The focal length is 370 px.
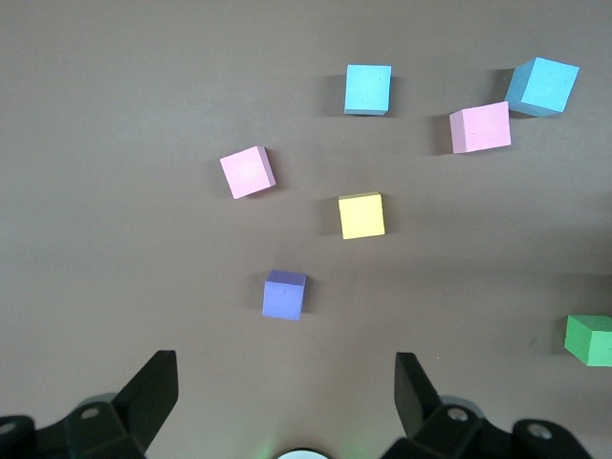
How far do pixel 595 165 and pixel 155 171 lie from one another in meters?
0.70

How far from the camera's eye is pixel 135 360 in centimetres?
69.3

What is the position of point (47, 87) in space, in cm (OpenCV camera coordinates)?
(-43.0, -24.0, 60.4)

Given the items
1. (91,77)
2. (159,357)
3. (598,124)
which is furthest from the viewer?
(91,77)

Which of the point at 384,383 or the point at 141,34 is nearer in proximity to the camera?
the point at 141,34

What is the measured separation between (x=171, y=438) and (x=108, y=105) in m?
0.63

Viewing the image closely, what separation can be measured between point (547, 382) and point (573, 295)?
0.536 feet

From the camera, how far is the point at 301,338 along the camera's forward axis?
26.09 inches

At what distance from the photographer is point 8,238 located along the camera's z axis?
66.1 centimetres

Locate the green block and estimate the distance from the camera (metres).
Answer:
(589, 339), 0.568 metres

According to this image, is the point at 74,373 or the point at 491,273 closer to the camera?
the point at 491,273

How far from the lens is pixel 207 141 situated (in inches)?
23.82

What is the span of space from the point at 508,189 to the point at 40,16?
79.0 centimetres

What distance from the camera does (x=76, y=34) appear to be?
0.58m

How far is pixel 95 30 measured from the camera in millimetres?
582

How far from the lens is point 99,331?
0.69 metres

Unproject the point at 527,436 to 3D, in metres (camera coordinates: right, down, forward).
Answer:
(0.056, 0.052, 0.094)

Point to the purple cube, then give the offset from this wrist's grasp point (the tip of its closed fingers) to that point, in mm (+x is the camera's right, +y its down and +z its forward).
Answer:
(285,294), offset (-27, 33, 420)

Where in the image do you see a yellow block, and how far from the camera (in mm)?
(361, 215), 549 mm

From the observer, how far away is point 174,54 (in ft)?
1.91
